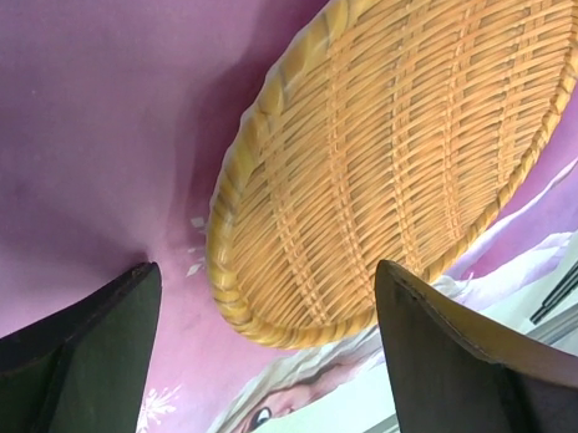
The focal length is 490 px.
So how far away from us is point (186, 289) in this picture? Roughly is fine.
Roughly 7 in from the viewpoint.
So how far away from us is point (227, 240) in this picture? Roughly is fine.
Roughly 5 in from the viewpoint.
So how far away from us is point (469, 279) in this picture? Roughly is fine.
Roughly 14 in from the viewpoint.
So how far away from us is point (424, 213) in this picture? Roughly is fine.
Roughly 9 in from the viewpoint.
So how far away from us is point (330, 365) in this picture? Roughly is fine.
Roughly 11 in from the viewpoint.
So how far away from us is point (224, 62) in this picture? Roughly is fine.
Roughly 5 in from the viewpoint.
